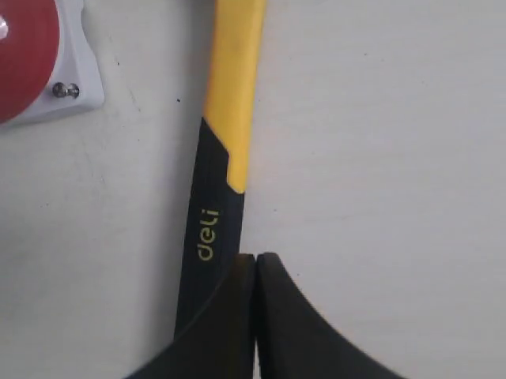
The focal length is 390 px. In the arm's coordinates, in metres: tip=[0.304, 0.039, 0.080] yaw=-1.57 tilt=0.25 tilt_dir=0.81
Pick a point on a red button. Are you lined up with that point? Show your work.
Red button: pixel (28, 21)
Spot straight below the gripper: (283, 203)
Error right in the picture ≈ -0.118 m
Error up in the picture ≈ 0.088 m
Picture right, in the arm's axes = (cos(yaw), sin(yaw)) = (cos(-1.57), sin(-1.57)) = (0.001, -1.000)
Picture up, in the arm's axes = (-sin(yaw), cos(yaw)) = (1.000, 0.001)
Move = error right * picture right + error up * picture up = -0.118 * (0.001, -1.000) + 0.088 * (1.000, 0.001) = (0.088, 0.118) m
Target = tip + move = (0.304, 0.039) + (0.088, 0.118) = (0.392, 0.157) m
Length of the move = sqrt(0.088^2 + 0.118^2) = 0.147 m
Lined up (within 0.02 m)? 0.147 >= 0.02, so no
